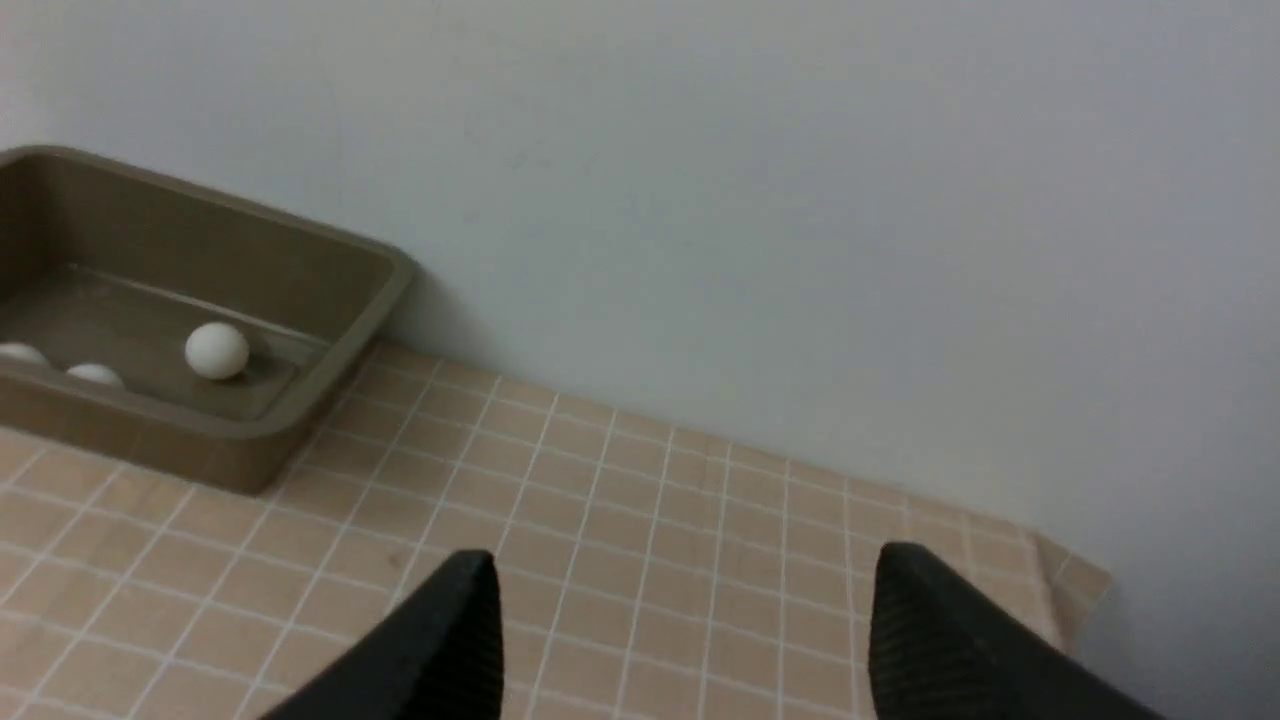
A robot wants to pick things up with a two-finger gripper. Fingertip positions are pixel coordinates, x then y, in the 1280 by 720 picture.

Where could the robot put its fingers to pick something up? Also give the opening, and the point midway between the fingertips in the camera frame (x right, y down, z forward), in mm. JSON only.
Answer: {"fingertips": [[172, 373], [265, 368]], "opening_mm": 59, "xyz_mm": [-310, -4, 644]}

